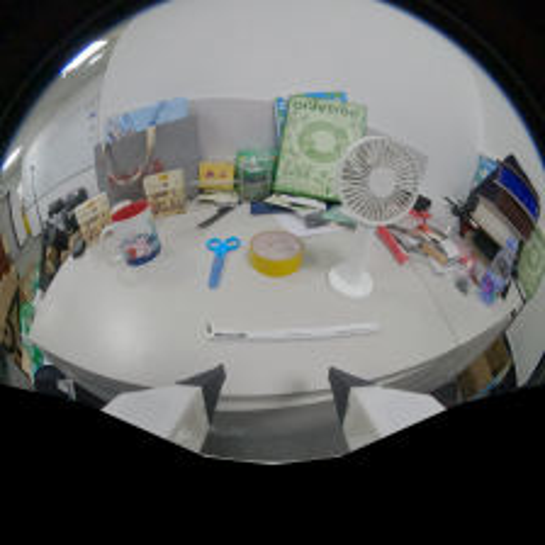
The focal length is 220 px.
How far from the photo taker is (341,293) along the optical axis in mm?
287

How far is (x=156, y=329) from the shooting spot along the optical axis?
0.238 m

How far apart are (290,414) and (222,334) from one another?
5.36 inches

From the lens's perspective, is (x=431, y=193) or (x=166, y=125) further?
(x=431, y=193)

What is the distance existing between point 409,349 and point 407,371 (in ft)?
0.096

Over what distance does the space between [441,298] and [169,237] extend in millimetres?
542

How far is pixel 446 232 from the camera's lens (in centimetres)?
38.7

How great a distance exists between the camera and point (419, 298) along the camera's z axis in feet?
0.943

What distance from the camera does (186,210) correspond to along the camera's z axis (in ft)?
1.598

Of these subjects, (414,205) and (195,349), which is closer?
(195,349)

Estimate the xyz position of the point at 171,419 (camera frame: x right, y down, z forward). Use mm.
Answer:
(-43, 62, 66)

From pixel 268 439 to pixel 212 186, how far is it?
1.007 metres

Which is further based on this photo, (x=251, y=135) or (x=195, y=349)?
(x=251, y=135)

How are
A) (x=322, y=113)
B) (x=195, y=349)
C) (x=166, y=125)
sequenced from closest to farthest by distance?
(x=195, y=349), (x=166, y=125), (x=322, y=113)

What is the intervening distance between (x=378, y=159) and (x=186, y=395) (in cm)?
26.2

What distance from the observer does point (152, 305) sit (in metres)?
0.268

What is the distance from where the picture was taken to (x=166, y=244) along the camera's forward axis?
0.383 m

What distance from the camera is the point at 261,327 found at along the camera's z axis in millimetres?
251

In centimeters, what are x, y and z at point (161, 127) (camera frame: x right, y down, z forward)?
(-26.6, -35.2, 36.3)

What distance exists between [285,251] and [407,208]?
8.08 inches

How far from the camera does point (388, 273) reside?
1.089 ft

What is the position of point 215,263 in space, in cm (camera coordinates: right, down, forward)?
(-9.0, -1.6, 32.8)

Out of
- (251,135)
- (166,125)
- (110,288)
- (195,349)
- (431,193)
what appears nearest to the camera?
(195,349)
